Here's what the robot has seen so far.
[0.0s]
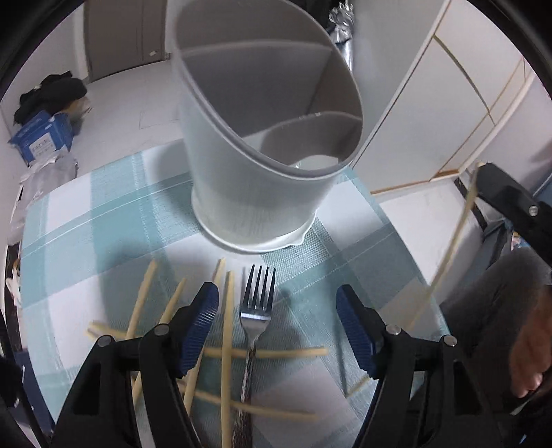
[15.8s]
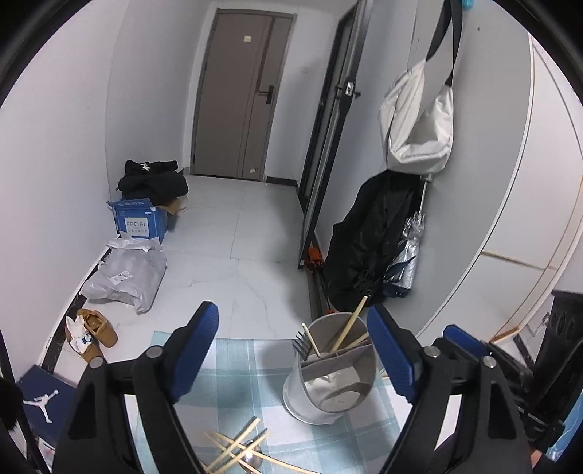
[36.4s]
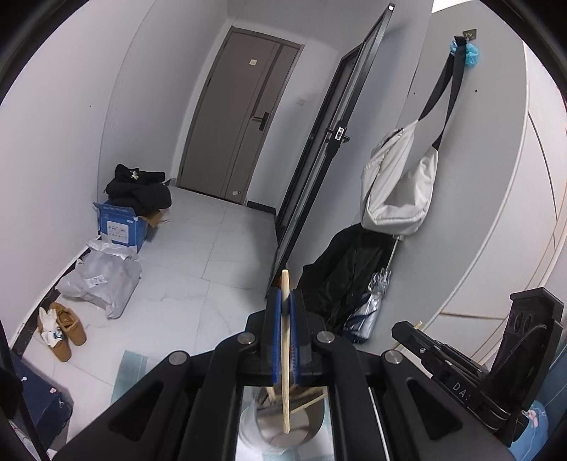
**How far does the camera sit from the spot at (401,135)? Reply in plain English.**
The camera is 428 mm from the spot at (401,135).

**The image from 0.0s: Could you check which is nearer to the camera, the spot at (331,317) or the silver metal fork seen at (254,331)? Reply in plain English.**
Looks like the silver metal fork seen at (254,331).

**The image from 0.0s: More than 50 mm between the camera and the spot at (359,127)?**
Yes

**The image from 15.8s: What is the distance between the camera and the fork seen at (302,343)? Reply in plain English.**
The depth is 245 mm.

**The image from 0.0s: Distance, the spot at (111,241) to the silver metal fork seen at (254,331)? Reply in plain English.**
Best guess: 151 mm.

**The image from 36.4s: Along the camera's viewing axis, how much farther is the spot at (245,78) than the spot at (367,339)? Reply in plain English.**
Close to 1256 mm.

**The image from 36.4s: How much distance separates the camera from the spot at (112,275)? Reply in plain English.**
It's about 783 mm away.

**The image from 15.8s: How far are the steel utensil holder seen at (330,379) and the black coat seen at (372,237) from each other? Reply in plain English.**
Looks like 363 mm.

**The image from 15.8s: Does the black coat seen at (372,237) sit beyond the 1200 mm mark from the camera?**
No

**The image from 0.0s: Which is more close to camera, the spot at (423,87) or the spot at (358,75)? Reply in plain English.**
It's the spot at (423,87).

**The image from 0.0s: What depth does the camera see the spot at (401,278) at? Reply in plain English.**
About 204 mm from the camera.

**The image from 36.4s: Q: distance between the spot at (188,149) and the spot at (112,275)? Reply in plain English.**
Just about 1837 mm.

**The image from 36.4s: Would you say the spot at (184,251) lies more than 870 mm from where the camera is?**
Yes

